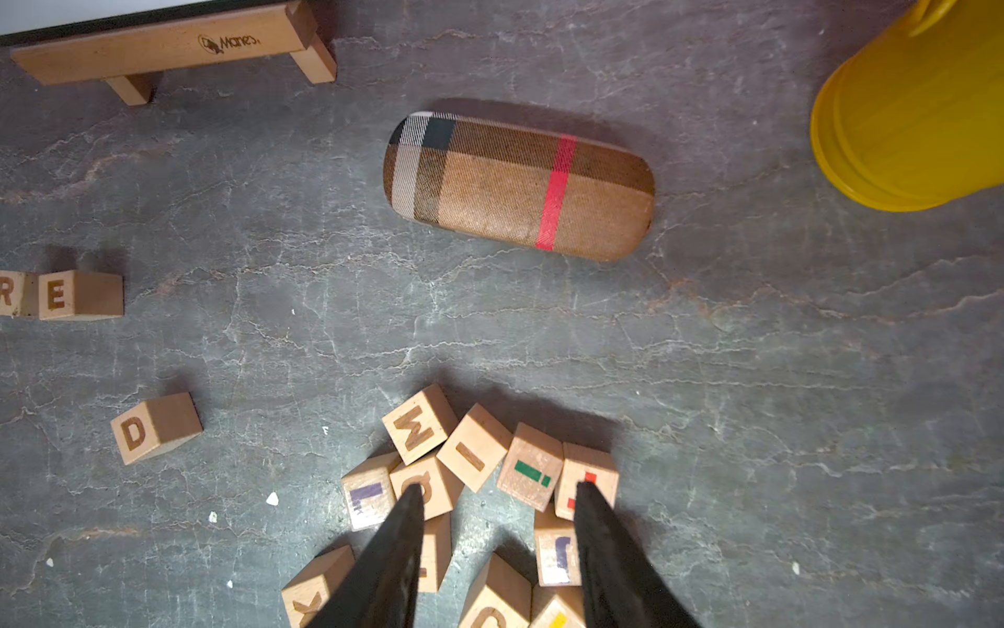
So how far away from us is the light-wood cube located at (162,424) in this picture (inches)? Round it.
The depth is 9 inches.

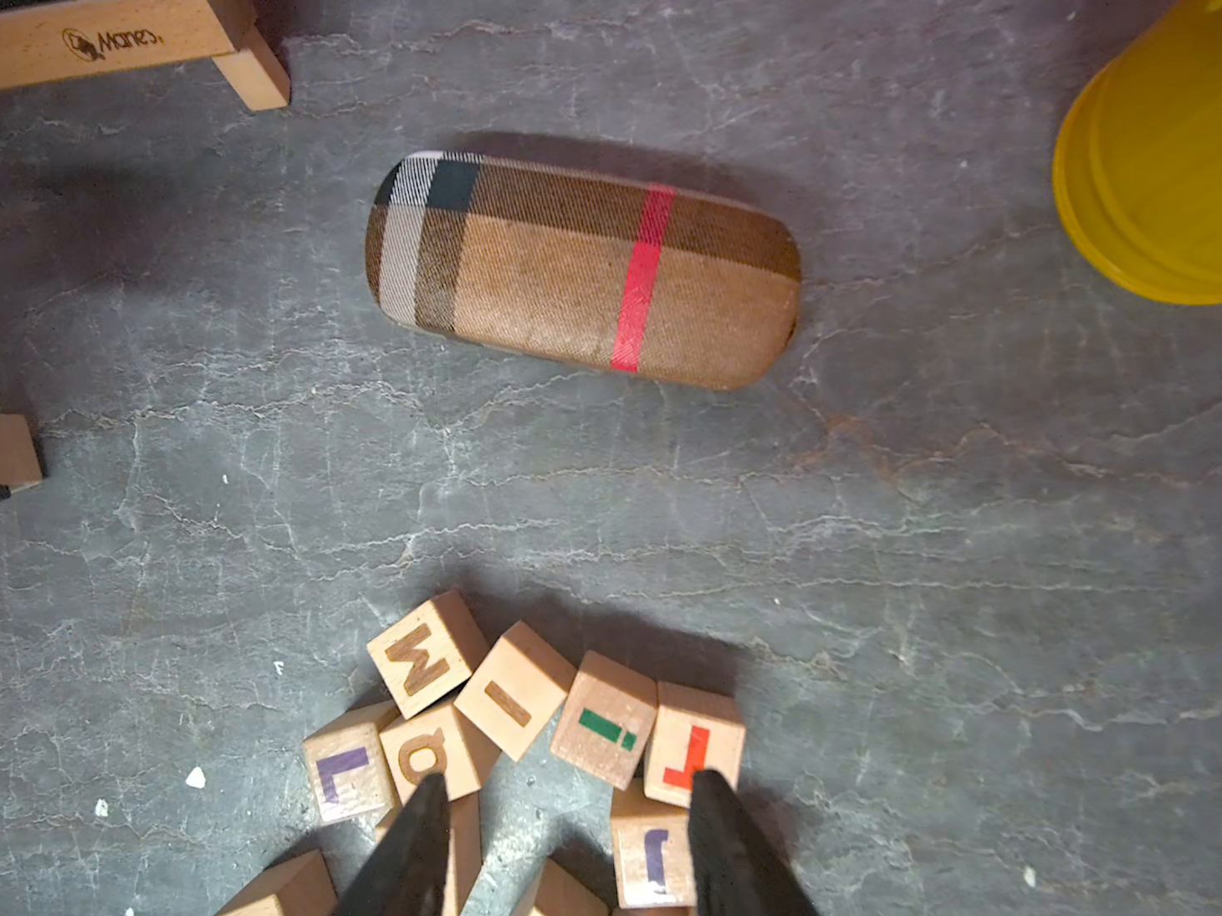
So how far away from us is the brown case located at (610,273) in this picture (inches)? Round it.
The depth is 8 inches.

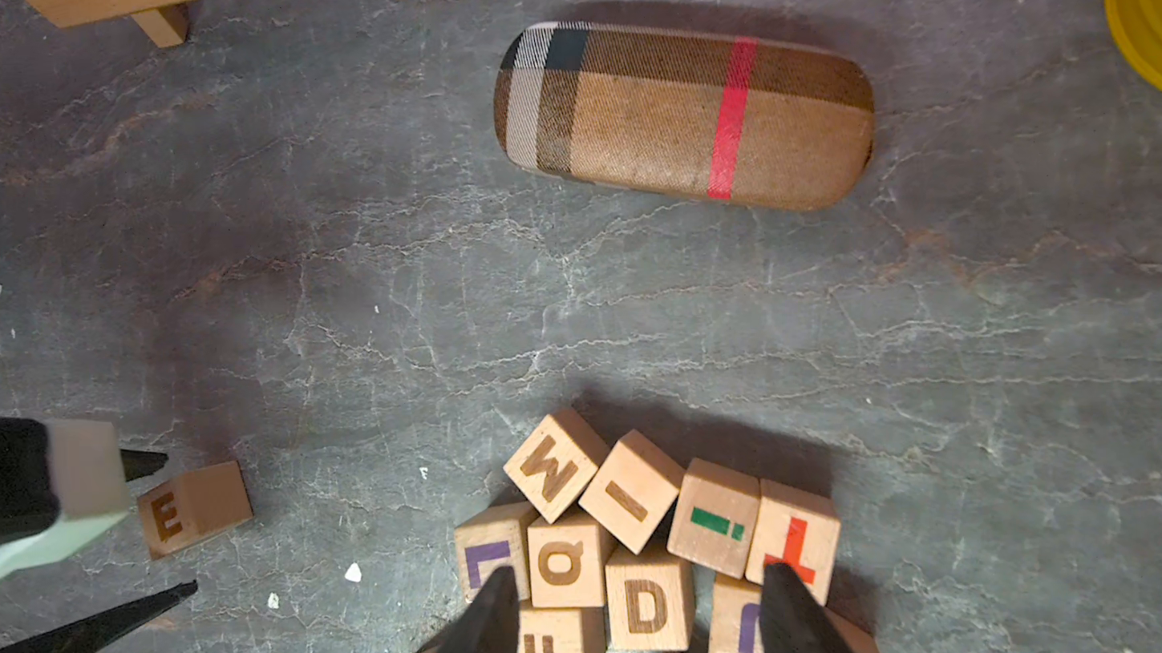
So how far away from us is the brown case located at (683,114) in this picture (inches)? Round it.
The depth is 8 inches.

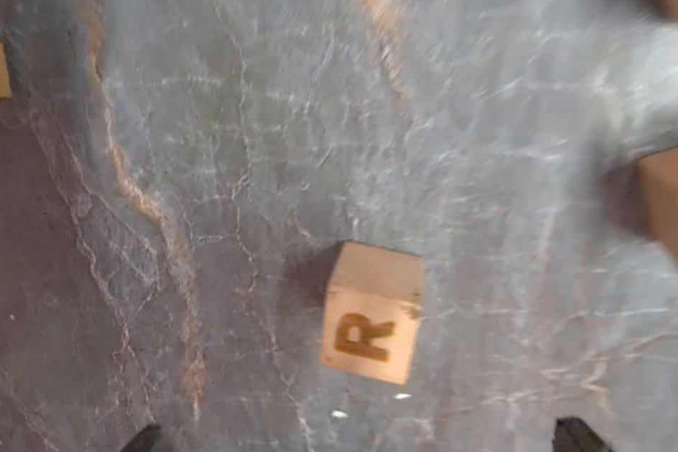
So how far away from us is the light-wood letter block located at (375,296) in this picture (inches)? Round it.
The depth is 6 inches.

